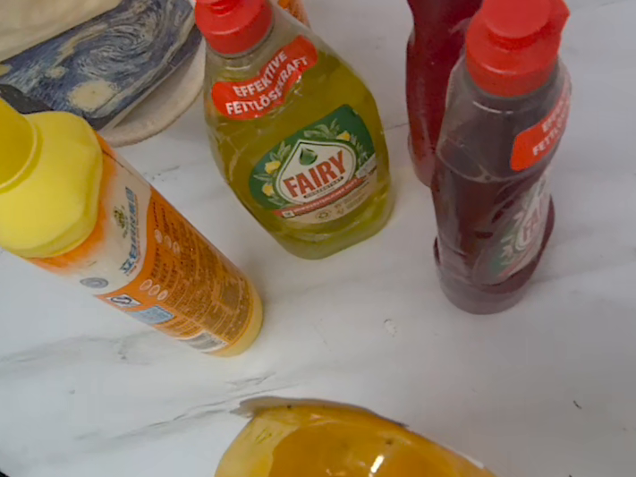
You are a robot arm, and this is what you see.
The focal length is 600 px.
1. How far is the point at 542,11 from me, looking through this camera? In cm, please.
roughly 18.7 centimeters
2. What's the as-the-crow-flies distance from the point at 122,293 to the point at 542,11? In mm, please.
roughly 193 millimeters
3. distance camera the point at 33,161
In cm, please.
roughly 20.7 centimeters
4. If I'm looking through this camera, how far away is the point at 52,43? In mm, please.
roughly 316 millimeters
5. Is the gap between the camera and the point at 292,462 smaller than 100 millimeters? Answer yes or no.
no
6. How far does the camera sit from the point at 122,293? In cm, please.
roughly 26.2 centimeters
